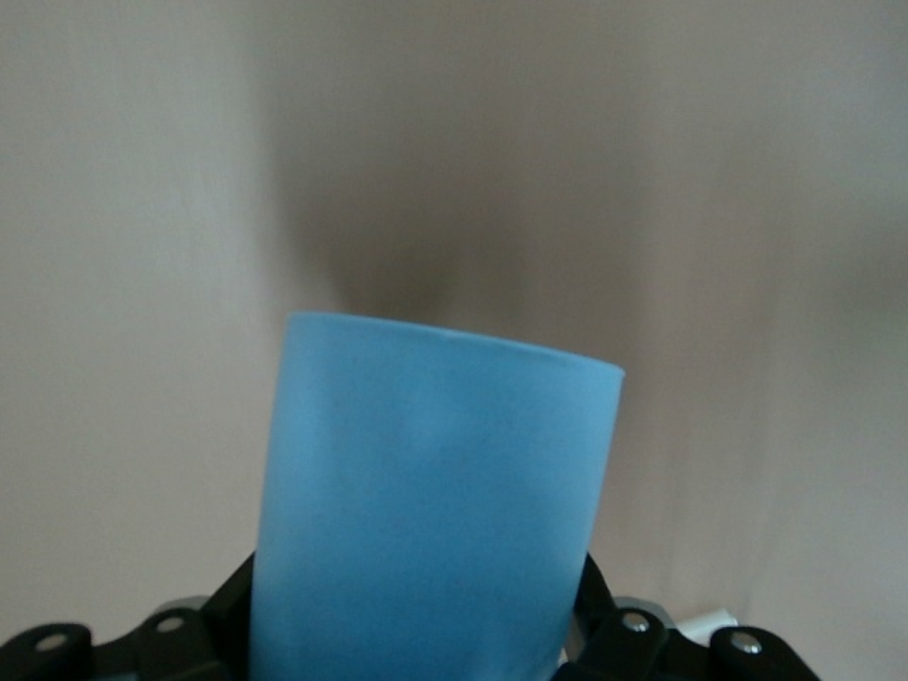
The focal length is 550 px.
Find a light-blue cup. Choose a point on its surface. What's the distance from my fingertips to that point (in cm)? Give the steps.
Where the fingertips would meet: pixel (423, 554), depth ≈ 16.4 cm
Light-blue cup: pixel (436, 468), depth ≈ 9.1 cm
Ahead = object depth - fingertip depth = 9.1 - 16.4 = -7.3 cm
Right of the fingertips ≈ 0.7 cm
Down from the fingertips ≈ -4.2 cm
Straight-line distance = √(ahead² + right² + down²) = √((-7.3)² + 0.7² + (-4.2)²) = 8.5 cm
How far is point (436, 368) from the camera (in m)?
0.090
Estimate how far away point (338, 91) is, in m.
0.283
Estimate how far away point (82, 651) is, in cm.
10.1
